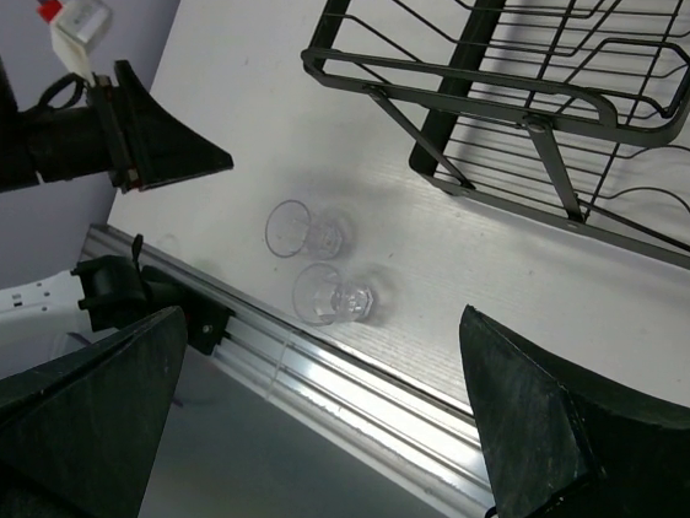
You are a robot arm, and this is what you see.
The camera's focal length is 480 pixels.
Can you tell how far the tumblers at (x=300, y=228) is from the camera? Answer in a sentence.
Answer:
Relative to the camera, the tumblers at (x=300, y=228) sits at a depth of 0.601 m.
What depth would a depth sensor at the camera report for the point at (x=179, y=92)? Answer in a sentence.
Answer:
From the lens, the point at (x=179, y=92) is about 0.781 m away.
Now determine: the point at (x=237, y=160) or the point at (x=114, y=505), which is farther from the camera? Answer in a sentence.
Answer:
Ranking the point at (x=237, y=160) and the point at (x=114, y=505) by depth, the farther comes out as the point at (x=237, y=160).
